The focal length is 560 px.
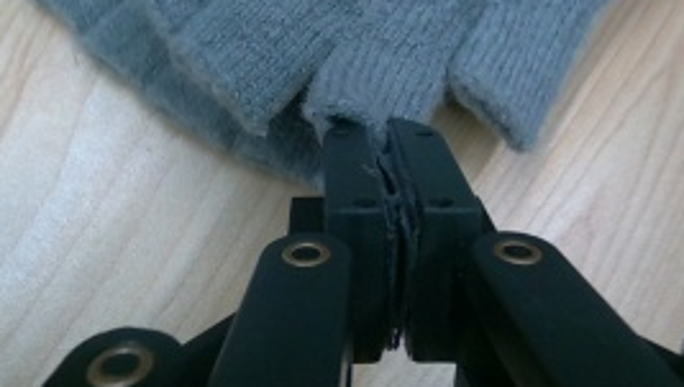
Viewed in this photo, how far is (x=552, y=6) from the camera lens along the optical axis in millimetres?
131

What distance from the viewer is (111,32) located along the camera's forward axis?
0.13m

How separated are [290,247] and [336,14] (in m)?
0.06

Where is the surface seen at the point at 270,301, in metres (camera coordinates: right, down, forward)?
(-0.009, 0.013, 0.067)

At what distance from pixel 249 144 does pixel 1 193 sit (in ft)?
0.19

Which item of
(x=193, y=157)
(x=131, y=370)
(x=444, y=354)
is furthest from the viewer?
(x=193, y=157)

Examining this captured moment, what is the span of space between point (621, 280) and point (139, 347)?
0.386 feet

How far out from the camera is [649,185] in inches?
5.70

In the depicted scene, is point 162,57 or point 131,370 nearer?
point 131,370

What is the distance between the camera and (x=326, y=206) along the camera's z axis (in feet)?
0.27

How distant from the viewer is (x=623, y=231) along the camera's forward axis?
0.14 m

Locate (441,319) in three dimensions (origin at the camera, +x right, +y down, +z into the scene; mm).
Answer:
(15, 19, 85)

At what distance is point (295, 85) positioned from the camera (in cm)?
11.2

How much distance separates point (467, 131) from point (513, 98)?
0.03 m

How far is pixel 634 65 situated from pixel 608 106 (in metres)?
0.02

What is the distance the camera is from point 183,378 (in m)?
0.06

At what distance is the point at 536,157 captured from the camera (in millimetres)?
144

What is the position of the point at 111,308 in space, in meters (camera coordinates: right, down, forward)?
(-0.051, 0.025, 0.123)

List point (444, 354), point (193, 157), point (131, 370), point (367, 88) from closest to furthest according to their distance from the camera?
point (131, 370) < point (444, 354) < point (367, 88) < point (193, 157)

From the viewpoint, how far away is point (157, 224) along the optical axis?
129 mm

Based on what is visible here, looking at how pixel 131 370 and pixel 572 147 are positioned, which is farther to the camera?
pixel 572 147

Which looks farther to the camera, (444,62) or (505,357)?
(444,62)

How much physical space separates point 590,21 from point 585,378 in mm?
107
